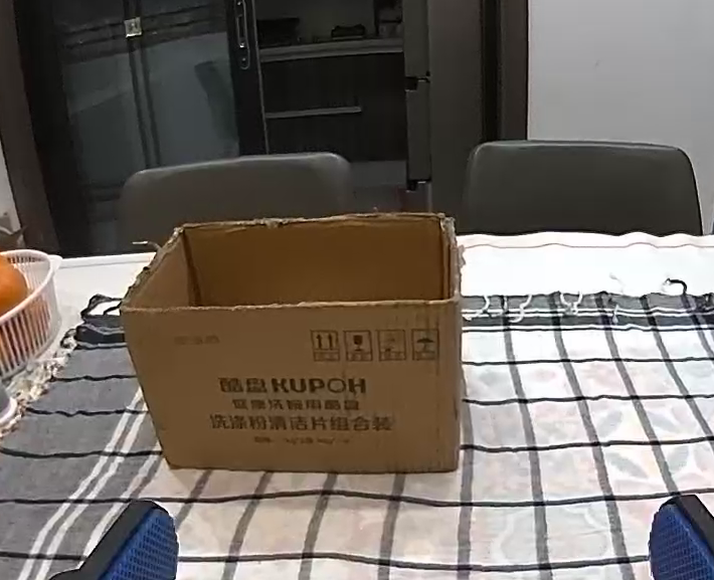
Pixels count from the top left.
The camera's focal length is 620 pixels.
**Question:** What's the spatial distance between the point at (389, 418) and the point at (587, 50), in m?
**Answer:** About 1.372 m.

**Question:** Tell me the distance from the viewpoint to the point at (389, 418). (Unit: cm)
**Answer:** About 42.2 cm.

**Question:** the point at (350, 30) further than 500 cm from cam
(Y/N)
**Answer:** N.

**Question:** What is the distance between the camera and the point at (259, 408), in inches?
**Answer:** About 16.8 in.

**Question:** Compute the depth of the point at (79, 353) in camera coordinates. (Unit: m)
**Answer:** About 0.642 m.

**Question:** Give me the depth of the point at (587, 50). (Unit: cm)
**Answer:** About 144.6 cm.

